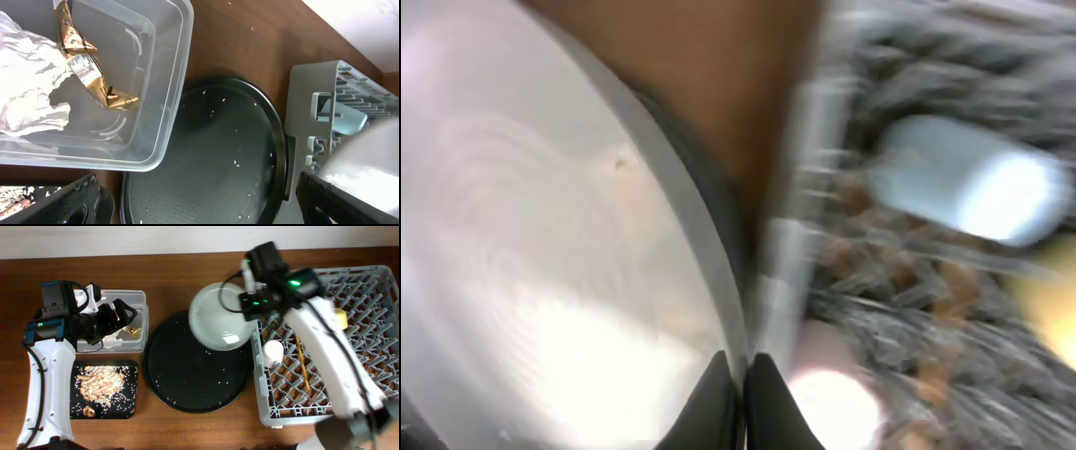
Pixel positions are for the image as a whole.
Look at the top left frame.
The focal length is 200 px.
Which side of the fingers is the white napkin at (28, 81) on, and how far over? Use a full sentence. Measured left/right from the fingertips, the white napkin at (28, 81) sits 16.9 cm left.
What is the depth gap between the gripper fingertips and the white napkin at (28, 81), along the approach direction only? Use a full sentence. The remaining forward travel before the fingers are even with the white napkin at (28, 81) is 12.0 cm.
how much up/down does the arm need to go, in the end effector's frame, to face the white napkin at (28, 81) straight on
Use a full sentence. Looking through the wrist camera, the vertical separation between the gripper's forward line and the white napkin at (28, 81) is 1.3 cm up.
